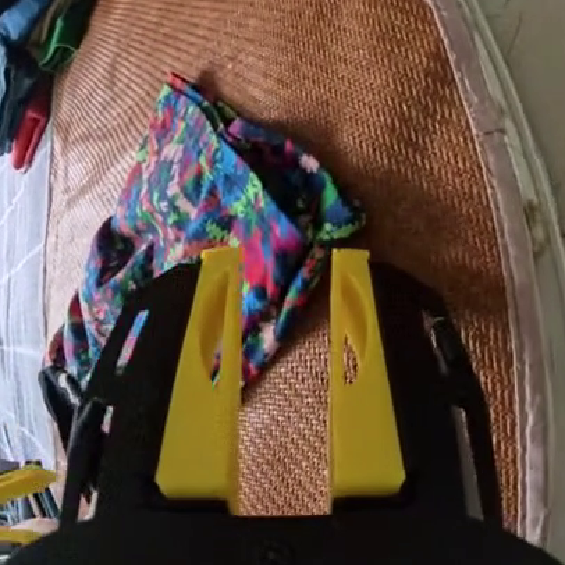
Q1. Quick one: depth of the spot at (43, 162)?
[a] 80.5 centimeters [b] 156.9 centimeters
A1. a

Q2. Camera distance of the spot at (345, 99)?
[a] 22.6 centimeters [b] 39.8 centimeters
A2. a

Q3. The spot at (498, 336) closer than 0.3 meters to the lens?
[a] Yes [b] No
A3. a

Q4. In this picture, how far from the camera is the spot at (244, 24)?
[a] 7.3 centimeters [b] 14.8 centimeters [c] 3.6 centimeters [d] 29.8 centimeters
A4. d

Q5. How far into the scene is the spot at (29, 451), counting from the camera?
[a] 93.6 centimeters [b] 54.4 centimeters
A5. a

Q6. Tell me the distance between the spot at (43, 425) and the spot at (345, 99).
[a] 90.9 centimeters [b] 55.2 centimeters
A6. a

